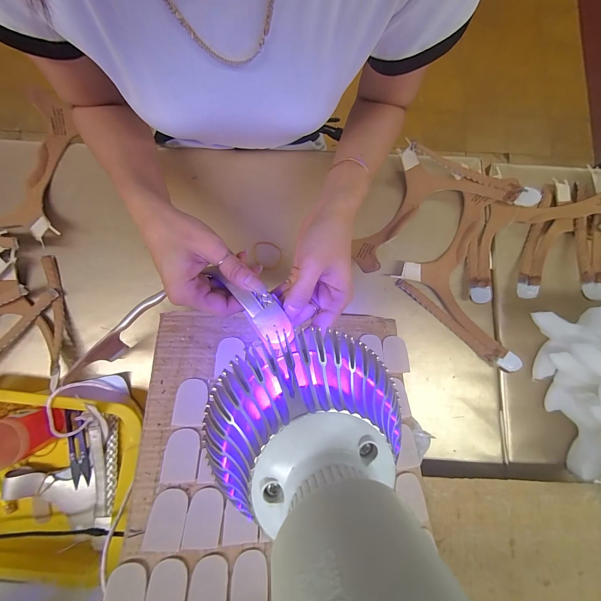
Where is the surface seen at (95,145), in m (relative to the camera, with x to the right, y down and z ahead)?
(-0.219, -0.166, 0.283)

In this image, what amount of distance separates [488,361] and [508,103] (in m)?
1.51

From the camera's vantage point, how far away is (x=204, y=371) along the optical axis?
0.30 m

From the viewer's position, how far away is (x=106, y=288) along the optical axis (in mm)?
369

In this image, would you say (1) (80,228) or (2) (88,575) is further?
(1) (80,228)

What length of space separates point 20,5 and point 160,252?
0.20 metres

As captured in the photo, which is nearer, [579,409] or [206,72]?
[206,72]

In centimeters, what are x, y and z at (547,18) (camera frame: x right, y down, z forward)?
(116.6, -133.0, 125.1)

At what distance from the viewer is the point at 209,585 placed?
24.0cm

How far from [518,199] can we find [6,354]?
2.395 feet

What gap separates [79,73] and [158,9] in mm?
144

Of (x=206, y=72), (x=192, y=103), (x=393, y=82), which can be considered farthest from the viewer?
(x=393, y=82)

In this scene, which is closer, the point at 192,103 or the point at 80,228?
the point at 192,103

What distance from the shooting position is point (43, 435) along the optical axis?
30.3 centimetres

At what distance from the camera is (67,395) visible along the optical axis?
32.0 centimetres

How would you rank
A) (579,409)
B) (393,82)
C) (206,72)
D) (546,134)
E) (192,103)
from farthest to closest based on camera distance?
(546,134) → (579,409) → (393,82) → (192,103) → (206,72)

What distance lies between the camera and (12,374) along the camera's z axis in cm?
35.2

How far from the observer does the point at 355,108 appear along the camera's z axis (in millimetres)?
335

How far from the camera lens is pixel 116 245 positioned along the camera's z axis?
0.37 meters

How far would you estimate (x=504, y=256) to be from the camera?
396mm

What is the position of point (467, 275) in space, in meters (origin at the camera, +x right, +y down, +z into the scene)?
(0.239, -0.036, 0.379)

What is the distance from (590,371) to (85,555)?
63.6 cm

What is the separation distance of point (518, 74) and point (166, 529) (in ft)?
6.52
